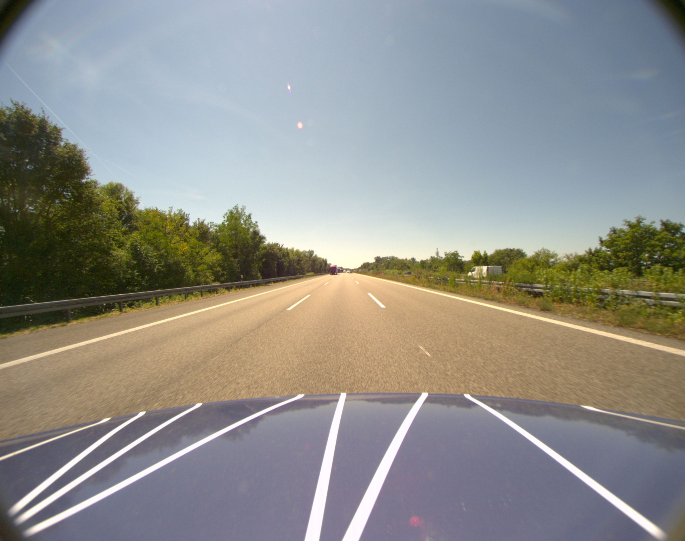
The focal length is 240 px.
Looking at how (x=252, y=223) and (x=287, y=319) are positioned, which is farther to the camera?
(x=252, y=223)

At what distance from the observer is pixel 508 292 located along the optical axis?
1070 cm

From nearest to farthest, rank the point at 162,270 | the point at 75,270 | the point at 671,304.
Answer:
the point at 671,304, the point at 75,270, the point at 162,270

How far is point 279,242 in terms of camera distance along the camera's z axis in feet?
163

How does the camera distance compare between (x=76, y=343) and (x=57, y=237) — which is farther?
(x=57, y=237)

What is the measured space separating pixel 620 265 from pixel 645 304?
3499cm

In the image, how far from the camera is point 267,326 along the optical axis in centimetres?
736

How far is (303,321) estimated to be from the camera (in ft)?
25.7

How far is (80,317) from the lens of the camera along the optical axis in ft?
33.3

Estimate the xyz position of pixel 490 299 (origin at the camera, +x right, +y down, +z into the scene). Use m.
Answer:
(6.67, 1.19, 10.97)

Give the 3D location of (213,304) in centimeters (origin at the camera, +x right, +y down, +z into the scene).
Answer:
(-708, 171, 1305)

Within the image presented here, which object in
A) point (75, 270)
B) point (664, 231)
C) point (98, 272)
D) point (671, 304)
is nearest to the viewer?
point (671, 304)

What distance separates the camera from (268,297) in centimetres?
1592

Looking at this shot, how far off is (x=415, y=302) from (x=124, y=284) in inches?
672

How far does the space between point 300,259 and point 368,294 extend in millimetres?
50094

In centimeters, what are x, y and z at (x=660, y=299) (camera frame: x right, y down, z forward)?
(784, 65, 596)

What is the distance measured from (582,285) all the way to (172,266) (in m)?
24.0

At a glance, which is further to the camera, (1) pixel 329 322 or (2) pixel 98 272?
(2) pixel 98 272

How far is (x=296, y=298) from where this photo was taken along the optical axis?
14.6 m

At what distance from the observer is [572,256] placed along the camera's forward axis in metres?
34.2

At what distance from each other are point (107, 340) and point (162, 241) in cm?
1459

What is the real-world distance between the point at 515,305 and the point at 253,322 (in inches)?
393

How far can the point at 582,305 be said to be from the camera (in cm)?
794
